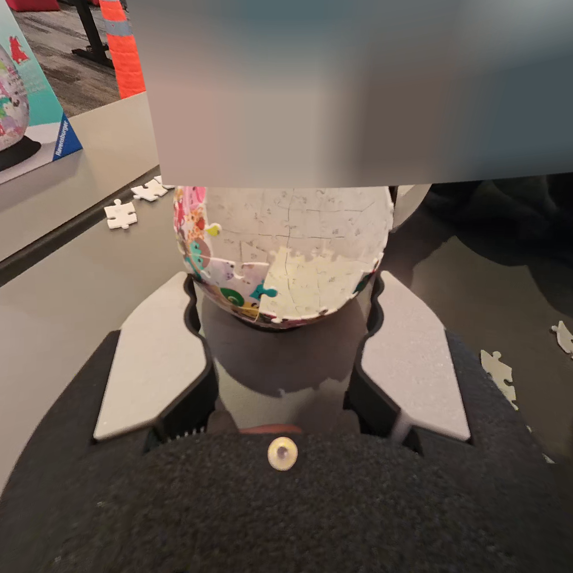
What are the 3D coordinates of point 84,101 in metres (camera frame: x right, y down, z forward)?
(-1.374, -1.260, 1.636)

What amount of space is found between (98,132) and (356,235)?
384 millimetres

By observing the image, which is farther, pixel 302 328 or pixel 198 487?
pixel 302 328

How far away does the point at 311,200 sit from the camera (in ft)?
0.317

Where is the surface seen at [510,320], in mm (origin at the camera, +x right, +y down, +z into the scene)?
(214, 32, 230)

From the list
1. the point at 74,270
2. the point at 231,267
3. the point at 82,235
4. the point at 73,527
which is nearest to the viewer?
the point at 73,527

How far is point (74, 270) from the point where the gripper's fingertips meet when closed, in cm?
17.9

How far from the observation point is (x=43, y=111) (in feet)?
0.790

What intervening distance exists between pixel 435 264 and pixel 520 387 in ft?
0.416

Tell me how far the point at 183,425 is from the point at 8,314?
7.81 inches

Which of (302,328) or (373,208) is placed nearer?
(373,208)

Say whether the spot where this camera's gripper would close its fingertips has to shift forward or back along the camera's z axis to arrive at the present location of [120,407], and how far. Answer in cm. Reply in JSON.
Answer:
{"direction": "back", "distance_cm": 8.2}

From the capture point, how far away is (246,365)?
0.567 feet

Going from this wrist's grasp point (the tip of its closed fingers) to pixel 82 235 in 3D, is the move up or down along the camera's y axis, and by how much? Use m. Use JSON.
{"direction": "up", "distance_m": 0.036}

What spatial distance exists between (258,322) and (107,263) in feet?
0.539

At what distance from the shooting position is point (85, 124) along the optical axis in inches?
12.46

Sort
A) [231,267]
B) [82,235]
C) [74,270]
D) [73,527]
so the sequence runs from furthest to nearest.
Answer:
[82,235] → [74,270] → [231,267] → [73,527]

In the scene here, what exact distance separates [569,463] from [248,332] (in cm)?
24.2

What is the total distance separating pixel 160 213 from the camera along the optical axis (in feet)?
0.804

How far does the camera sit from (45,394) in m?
0.147

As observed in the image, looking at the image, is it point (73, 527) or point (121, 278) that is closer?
point (73, 527)

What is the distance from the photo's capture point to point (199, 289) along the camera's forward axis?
202mm

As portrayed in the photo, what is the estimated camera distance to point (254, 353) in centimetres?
17.9

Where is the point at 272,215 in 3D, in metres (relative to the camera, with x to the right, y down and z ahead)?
(-0.006, -0.028, 0.095)

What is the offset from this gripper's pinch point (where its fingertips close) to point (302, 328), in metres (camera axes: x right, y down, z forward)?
(0.015, 0.044, 0.053)

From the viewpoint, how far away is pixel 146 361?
0.073m

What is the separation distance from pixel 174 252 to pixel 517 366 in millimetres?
314
